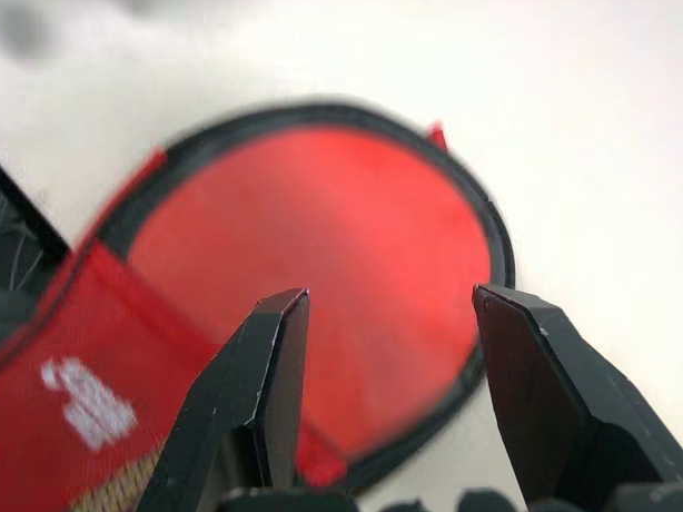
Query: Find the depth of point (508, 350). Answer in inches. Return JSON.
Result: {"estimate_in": 3.3}
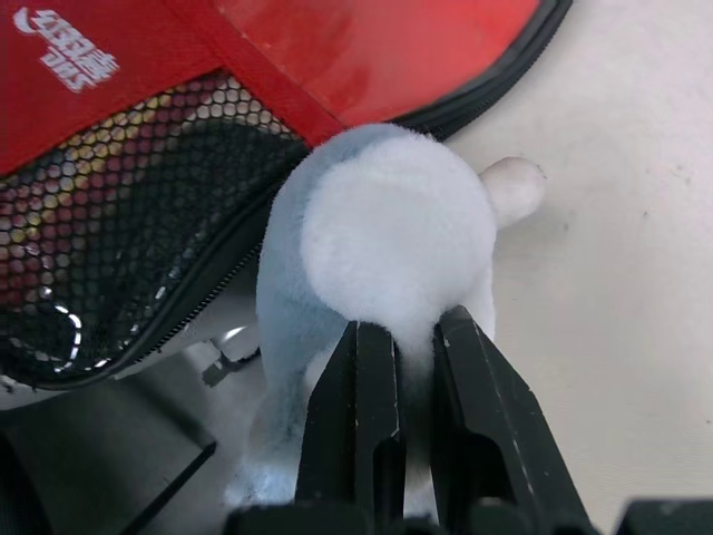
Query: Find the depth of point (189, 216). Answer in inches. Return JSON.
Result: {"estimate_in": 5.4}
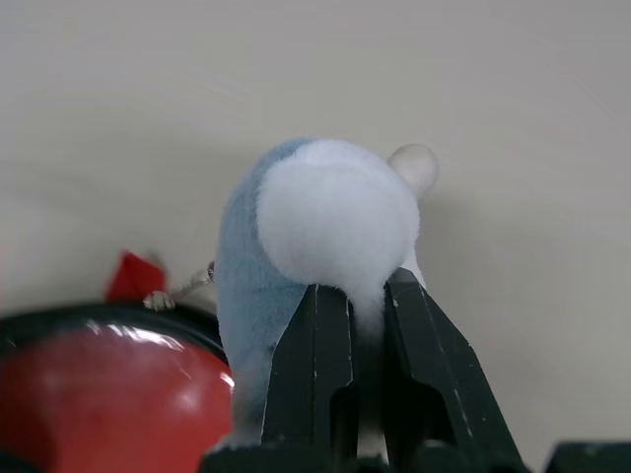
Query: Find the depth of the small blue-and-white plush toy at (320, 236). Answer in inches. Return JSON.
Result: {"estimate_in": 3.0}
